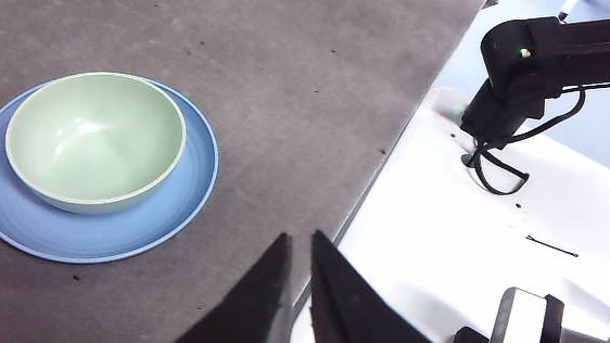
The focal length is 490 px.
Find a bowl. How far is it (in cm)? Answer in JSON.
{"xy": [94, 139], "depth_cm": 46.5}
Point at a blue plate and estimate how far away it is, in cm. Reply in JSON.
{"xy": [41, 230], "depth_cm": 40.0}
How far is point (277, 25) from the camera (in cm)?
64.4
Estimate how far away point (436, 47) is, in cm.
69.5
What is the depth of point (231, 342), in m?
0.076
